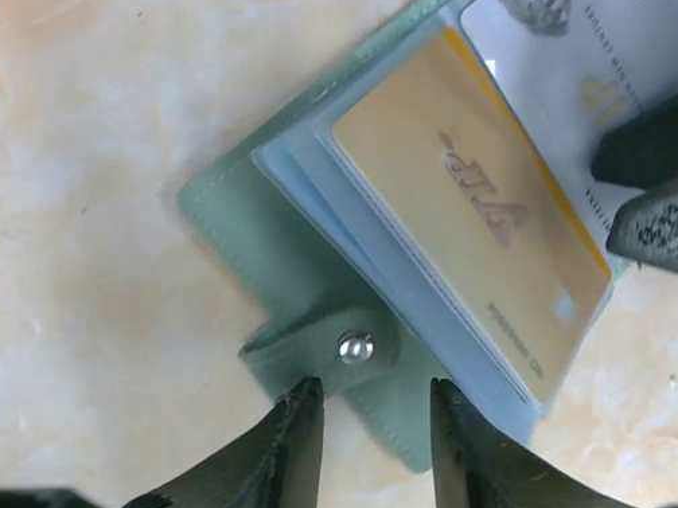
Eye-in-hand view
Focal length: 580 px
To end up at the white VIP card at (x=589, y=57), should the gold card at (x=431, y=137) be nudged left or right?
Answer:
right
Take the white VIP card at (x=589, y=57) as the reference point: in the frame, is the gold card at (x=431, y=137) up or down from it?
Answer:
down
